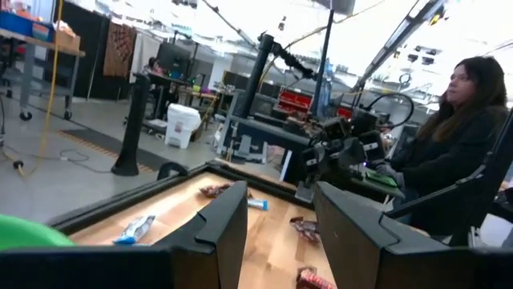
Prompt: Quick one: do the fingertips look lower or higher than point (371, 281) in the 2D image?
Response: The fingertips are higher in the 2D image.

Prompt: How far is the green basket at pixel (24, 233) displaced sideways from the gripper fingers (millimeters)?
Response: Looks like 167 millimeters to the left.

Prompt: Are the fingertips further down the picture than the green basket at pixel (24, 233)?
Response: No.

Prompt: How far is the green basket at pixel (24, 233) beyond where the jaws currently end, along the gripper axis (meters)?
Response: 0.045 meters.

